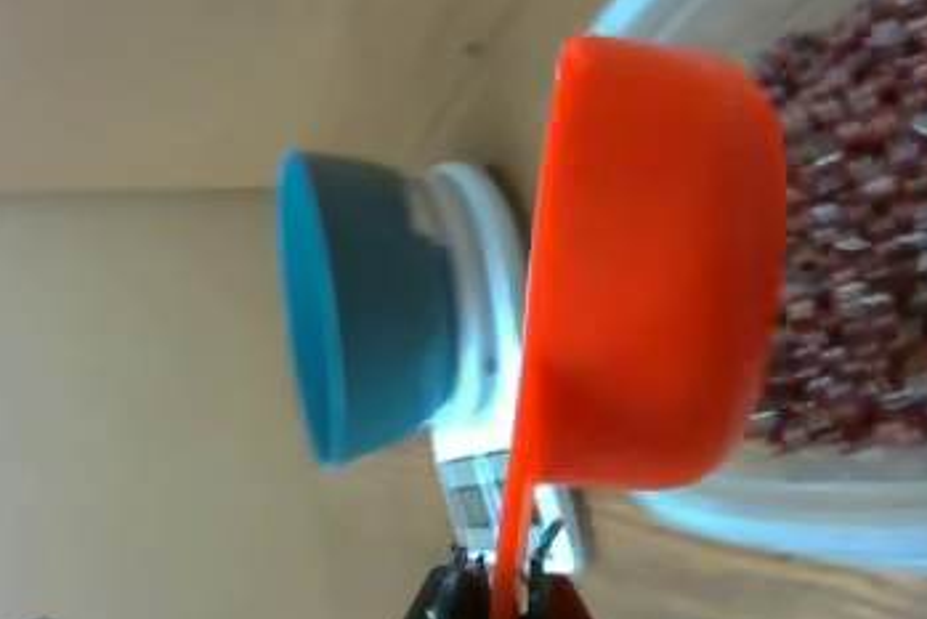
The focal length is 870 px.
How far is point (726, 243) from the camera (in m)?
0.088
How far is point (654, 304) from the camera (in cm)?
8.6
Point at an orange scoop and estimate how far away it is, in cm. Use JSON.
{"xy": [657, 227], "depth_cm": 8.7}
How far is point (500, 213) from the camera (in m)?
0.422
